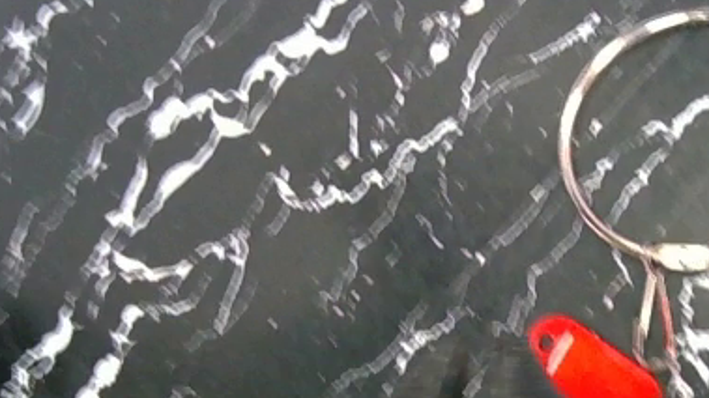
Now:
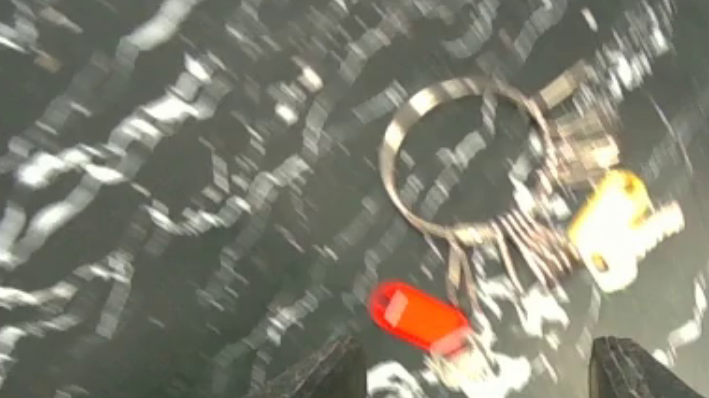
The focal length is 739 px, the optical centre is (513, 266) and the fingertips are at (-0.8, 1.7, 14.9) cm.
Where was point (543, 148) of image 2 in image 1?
out of view
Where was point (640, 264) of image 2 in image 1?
out of view
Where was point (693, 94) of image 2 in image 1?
out of view
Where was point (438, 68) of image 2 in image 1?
out of view
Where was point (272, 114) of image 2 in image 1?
[425, 58]
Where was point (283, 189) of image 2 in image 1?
[423, 157]
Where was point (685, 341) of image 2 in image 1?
out of view
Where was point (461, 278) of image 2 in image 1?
[656, 324]
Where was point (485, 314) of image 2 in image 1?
[687, 380]
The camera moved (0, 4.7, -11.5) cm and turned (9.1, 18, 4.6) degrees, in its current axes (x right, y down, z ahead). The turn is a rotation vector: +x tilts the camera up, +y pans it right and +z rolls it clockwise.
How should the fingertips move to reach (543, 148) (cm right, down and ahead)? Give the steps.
Match in image 1: out of view, so can't triangulate
Depth by eye ≈ 35.8 cm
Right of the camera = (x − centre x) × depth ÷ focal length = (543 − 513) × 35.8 ÷ 739 = 1.5 cm
Down from the camera = (y − centre y) × depth ÷ focal length = (148 − 266) × 35.8 ÷ 739 = -5.7 cm
From the fingertips = (right, down, depth) − fingertips = (1.5, -5.7, 35.8) − (-0.8, 1.7, 14.9) = (2.3, -7.4, 20.9) cm
Is that point where the fingertips would close? no
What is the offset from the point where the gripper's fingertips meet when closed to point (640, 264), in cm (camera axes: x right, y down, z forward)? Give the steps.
Match in image 1: out of view, so can't triangulate
Depth by eye ≈ 33.9 cm
Right of the camera = (x − centre x) × depth ÷ focal length = (640 − 513) × 33.9 ÷ 739 = 5.8 cm
Down from the camera = (y − centre y) × depth ÷ focal length = (264 − 266) × 33.9 ÷ 739 = -0.1 cm
From the fingertips = (right, down, depth) − fingertips = (5.8, -0.1, 33.9) − (-0.8, 1.7, 14.9) = (6.6, -1.8, 19.0) cm
Is that point where the fingertips would close? no
